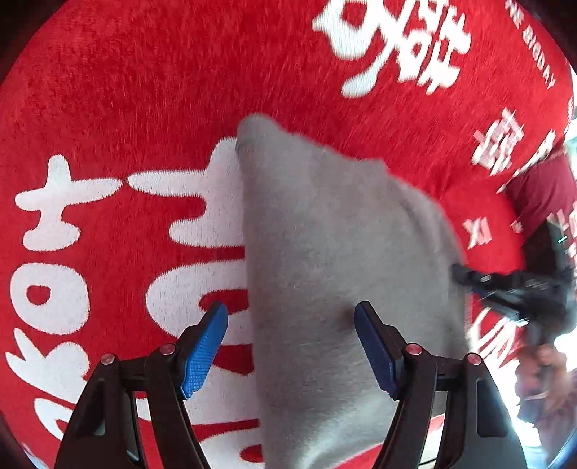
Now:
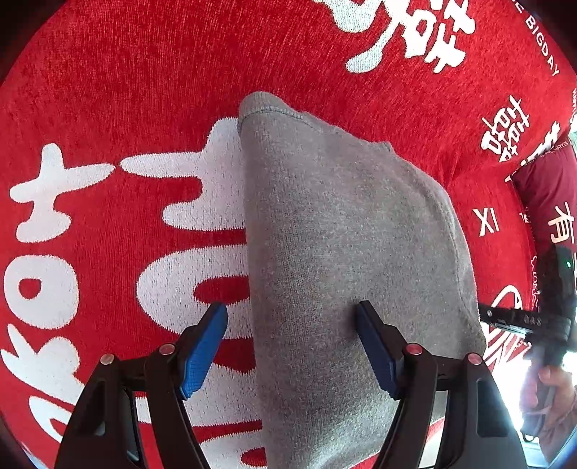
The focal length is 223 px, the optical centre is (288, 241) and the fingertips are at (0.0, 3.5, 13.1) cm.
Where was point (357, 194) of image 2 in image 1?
[347, 211]
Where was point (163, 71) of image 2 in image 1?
[168, 92]
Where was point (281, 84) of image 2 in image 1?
[280, 107]
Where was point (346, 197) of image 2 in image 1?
[337, 214]
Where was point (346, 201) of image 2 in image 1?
[336, 218]
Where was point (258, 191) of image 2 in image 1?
[255, 209]
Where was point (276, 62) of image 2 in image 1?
[275, 86]
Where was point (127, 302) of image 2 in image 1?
[137, 311]
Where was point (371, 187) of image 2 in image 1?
[360, 204]
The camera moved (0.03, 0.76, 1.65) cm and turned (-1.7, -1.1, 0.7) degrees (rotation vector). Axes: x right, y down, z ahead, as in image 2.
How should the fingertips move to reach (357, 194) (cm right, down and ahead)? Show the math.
Same point in image 1: (347, 211)
Lens distortion: too large to triangulate
Estimated depth ≈ 13.2 cm
Right of the camera ≈ 4.3 cm
Down from the camera ≈ -3.0 cm
From the fingertips = (right, down, depth) − fingertips = (4.3, -3.0, 13.2) − (0.0, 3.5, 13.1) = (4.3, -6.5, 0.1) cm
Between the fingers? no
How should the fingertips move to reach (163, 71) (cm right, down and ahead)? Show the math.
Same point in image 1: (168, 92)
Lens distortion: too large to triangulate
Estimated depth ≈ 11.2 cm
Right of the camera ≈ -9.6 cm
Down from the camera ≈ -13.1 cm
From the fingertips = (right, down, depth) − fingertips = (-9.6, -13.1, 11.2) − (0.0, 3.5, 13.1) = (-9.6, -16.6, -1.9) cm
Between the fingers? no
